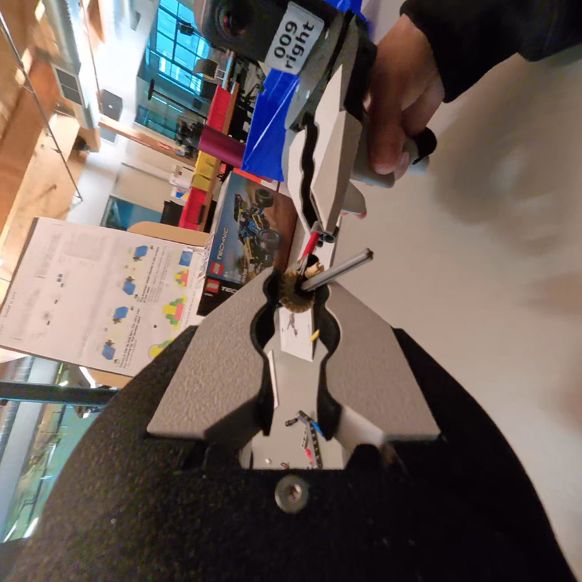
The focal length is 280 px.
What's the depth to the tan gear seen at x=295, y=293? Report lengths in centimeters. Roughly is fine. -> 13
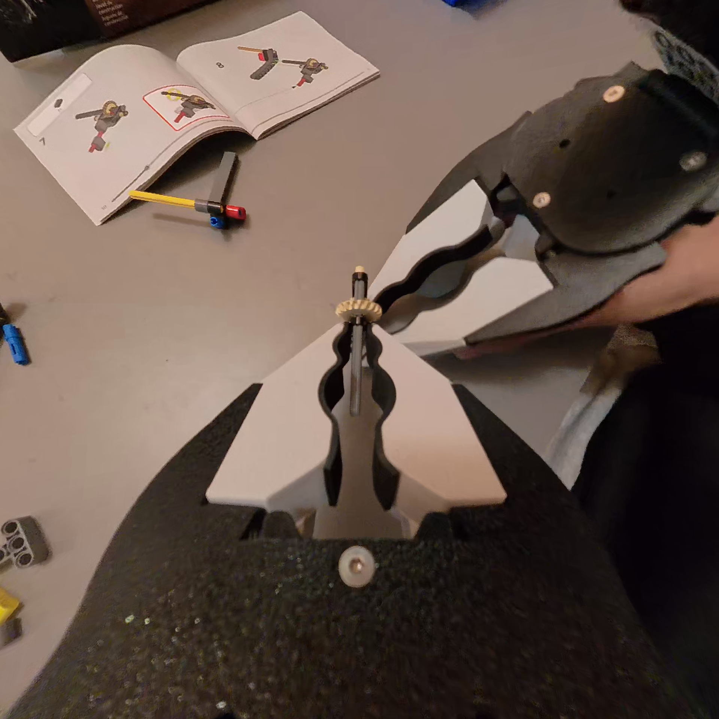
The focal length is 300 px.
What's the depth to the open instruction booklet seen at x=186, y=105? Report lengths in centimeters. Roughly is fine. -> 21
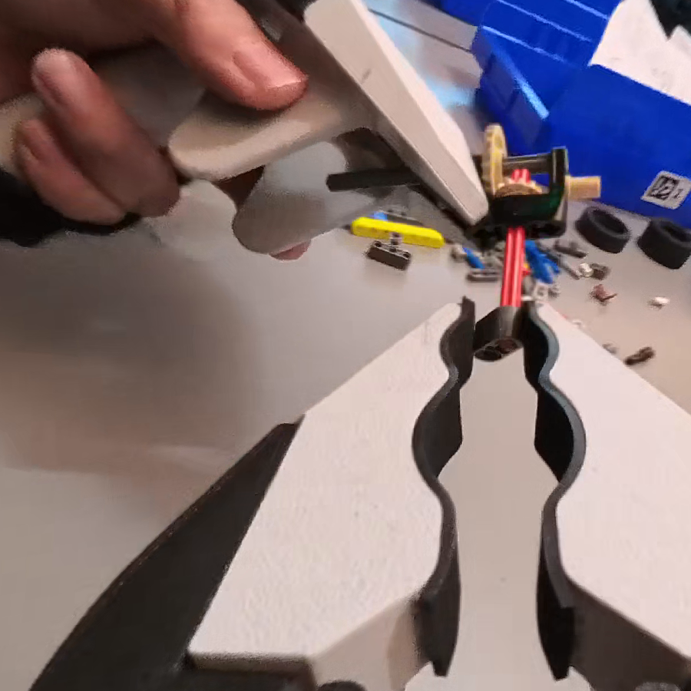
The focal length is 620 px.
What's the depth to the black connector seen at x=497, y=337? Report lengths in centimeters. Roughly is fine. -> 13
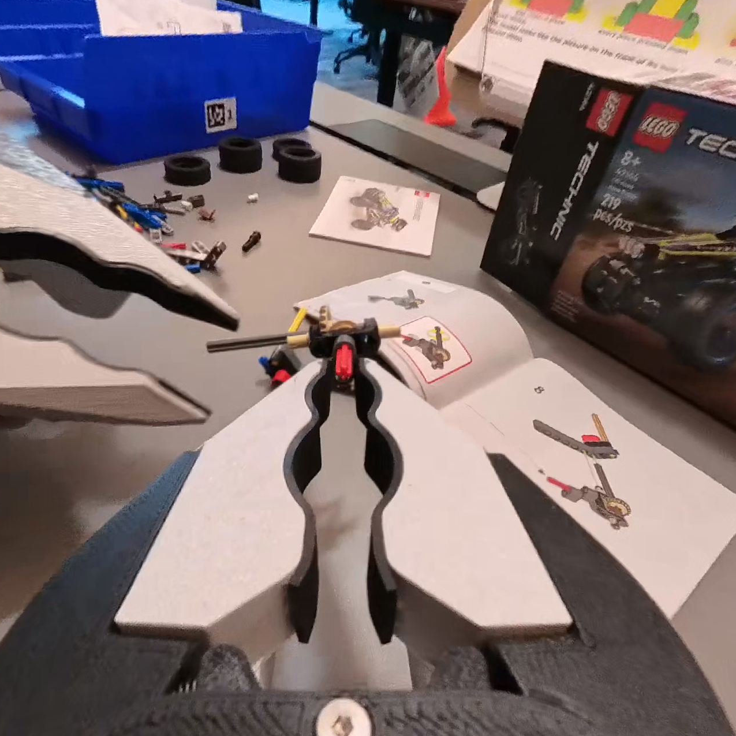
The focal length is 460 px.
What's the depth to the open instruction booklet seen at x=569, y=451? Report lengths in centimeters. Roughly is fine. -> 25
